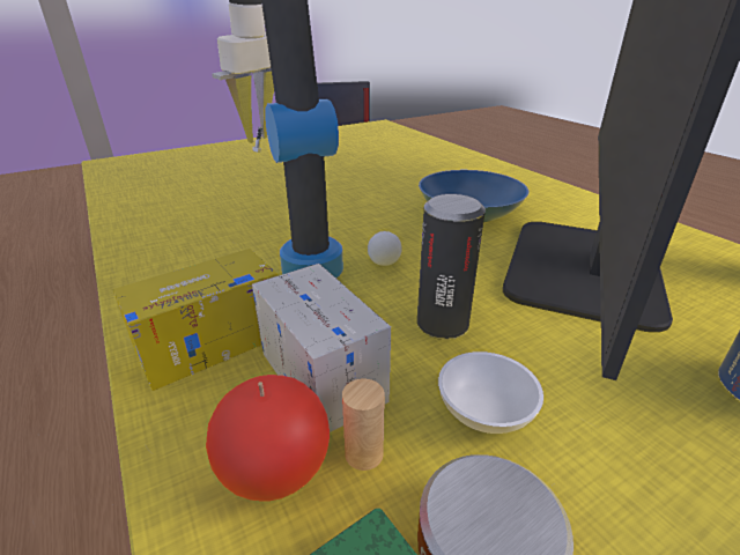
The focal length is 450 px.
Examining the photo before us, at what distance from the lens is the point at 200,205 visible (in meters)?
0.74

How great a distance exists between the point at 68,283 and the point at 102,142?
73.7 centimetres

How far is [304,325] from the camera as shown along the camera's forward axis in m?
0.33

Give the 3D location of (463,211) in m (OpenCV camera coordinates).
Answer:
(0.078, -0.056, 0.377)

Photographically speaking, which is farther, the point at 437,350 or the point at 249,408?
the point at 437,350

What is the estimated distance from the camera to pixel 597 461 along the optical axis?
32.4 centimetres

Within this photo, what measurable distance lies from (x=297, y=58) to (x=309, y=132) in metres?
0.07

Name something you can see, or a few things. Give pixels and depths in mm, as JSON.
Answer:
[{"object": "cylinder", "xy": [363, 423], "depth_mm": 294}, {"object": "bowl", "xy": [479, 189], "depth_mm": 750}, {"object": "box", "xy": [322, 335], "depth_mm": 322}, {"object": "ball", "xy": [384, 249], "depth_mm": 540}]

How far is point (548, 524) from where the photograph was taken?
0.820 ft

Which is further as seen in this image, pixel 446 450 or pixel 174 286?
pixel 174 286

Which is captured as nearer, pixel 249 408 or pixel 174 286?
pixel 249 408

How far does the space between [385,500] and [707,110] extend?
0.913 ft

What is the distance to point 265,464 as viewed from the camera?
261mm

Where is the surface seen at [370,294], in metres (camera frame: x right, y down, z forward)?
(0.001, 0.019, 0.512)

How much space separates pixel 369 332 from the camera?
32.5 cm

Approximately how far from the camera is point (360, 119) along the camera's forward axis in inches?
93.88

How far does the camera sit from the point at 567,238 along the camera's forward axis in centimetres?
60.9

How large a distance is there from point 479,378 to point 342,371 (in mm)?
130
